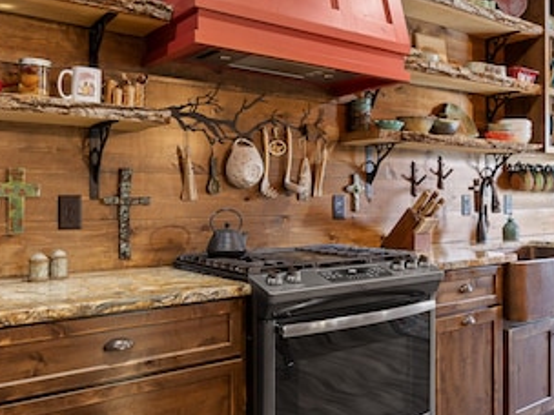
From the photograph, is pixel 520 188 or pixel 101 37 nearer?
pixel 101 37

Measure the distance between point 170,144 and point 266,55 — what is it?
56cm

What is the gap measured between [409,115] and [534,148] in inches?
36.2

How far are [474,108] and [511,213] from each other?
0.73 metres

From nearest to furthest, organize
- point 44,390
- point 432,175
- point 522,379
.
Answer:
point 44,390 → point 522,379 → point 432,175

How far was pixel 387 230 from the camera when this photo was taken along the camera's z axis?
318cm

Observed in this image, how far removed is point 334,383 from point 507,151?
2.05m

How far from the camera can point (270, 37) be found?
2248mm

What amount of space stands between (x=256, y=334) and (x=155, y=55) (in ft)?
3.64

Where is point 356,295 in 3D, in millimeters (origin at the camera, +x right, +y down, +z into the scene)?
(279, 305, 2109)

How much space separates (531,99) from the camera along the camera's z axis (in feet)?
11.8

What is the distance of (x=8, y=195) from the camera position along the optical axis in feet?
7.28

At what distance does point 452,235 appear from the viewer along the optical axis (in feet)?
11.4

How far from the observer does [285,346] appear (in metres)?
1.97

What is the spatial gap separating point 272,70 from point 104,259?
1.00 m

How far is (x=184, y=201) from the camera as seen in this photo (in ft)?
8.38

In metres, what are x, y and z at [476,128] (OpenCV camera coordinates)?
(1.22, -0.49, 3.60)

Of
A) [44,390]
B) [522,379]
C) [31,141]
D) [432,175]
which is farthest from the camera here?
[432,175]

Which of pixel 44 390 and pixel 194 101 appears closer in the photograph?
pixel 44 390

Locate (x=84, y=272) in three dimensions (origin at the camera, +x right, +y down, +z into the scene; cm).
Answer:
(-67, 23, 234)

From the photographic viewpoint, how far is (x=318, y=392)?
206 cm

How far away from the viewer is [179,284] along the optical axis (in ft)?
6.58
